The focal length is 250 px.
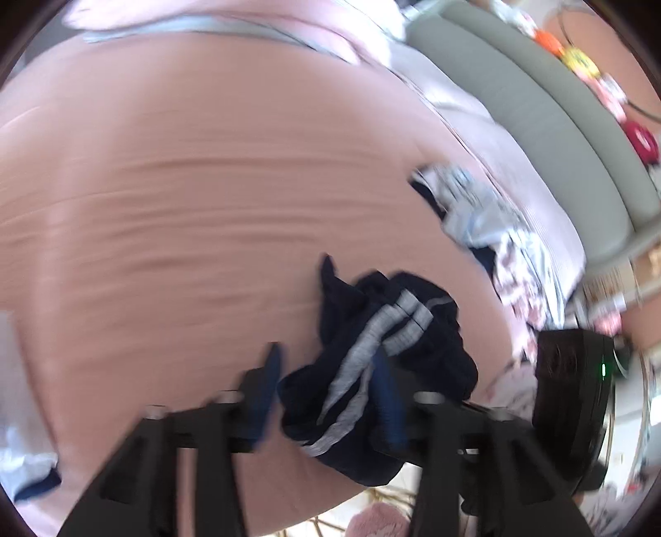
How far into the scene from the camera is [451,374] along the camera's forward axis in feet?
0.555

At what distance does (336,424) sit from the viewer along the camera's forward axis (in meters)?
0.143

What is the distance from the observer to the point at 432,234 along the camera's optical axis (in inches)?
12.68

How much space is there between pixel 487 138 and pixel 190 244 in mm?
851

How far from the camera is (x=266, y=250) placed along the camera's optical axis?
0.720 ft

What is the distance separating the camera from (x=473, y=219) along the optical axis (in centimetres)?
32.5

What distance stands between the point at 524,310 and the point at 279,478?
398 millimetres

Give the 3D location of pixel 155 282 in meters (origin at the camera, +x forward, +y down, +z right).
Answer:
(0.171, 0.000, -0.136)

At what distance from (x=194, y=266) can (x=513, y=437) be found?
22.4 cm

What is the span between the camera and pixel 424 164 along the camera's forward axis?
0.403 meters

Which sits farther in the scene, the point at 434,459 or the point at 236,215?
the point at 236,215

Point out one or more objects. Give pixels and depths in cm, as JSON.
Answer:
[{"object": "pink bed", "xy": [186, 207], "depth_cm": 20.4}, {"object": "dark navy garment", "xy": [435, 355], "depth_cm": 17.4}, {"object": "smooth pink cotton bedsheet", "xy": [186, 186], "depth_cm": 21.1}]

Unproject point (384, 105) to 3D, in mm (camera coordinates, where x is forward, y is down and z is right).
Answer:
(464, -397, 131)

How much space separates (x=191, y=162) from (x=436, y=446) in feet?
0.973

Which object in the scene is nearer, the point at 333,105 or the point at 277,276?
the point at 277,276

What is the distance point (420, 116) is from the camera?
0.525 metres

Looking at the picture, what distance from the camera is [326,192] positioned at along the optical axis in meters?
0.275

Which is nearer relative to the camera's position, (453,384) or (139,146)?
(453,384)
